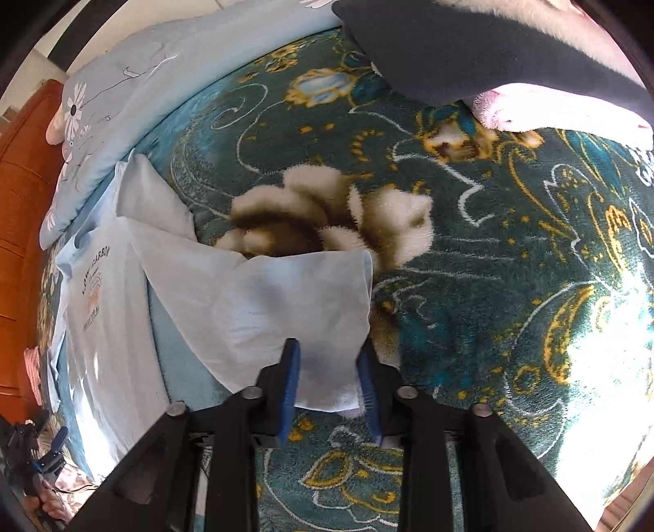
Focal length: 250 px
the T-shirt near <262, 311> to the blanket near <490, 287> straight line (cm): 12.7
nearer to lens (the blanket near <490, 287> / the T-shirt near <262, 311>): blanket
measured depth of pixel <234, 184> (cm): 18.6
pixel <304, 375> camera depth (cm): 12.5
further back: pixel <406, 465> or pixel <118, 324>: pixel <118, 324>
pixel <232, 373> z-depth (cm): 14.1
